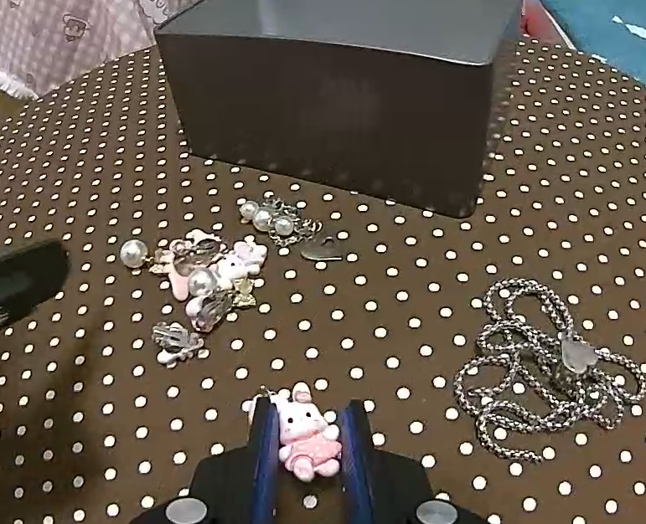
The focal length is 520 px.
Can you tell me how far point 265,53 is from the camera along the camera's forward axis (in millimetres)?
187

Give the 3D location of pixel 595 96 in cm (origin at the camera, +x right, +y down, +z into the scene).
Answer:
(16.1, -9.9, 26.5)

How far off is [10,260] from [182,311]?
72 millimetres

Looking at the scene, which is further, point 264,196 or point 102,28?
point 102,28

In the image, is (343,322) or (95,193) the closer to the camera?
(343,322)

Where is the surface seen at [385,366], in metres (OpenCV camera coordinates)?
(0.020, 0.033, 0.163)

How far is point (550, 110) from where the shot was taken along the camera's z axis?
0.256m

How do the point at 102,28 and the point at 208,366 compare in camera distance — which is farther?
the point at 102,28

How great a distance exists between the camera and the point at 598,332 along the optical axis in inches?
6.41

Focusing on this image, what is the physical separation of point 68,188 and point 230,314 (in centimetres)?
13.1

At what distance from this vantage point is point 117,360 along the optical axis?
172 mm

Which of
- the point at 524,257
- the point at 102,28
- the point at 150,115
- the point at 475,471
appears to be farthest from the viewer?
the point at 102,28

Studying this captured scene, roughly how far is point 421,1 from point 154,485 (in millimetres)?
212

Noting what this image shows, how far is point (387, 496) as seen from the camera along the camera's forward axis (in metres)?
0.085

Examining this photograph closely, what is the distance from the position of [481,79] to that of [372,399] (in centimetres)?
11.0

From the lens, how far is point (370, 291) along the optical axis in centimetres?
18.4

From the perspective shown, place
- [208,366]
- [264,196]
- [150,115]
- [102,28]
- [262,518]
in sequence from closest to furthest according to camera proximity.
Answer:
1. [262,518]
2. [208,366]
3. [264,196]
4. [150,115]
5. [102,28]

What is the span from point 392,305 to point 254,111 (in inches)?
3.95

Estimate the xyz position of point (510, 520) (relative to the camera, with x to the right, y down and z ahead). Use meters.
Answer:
(0.053, 0.071, 0.125)

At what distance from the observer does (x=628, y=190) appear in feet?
0.690

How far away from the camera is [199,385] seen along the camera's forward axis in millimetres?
163

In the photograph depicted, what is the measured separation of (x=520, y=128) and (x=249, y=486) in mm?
226

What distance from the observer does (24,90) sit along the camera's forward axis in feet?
2.735
